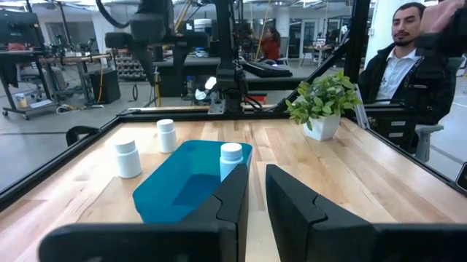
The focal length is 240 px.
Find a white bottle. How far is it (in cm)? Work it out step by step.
Location: (230, 159)
Edges: (220, 162), (241, 162)
Apparent size = 241 - 220 = 21 px
Actual size ~ 3.5 cm
Depth = focal length * actual size / apparent size = 240 * 3.5 / 21 = 40.0 cm
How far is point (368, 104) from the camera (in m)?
0.789
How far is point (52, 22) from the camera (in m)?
3.606
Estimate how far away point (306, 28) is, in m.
3.822
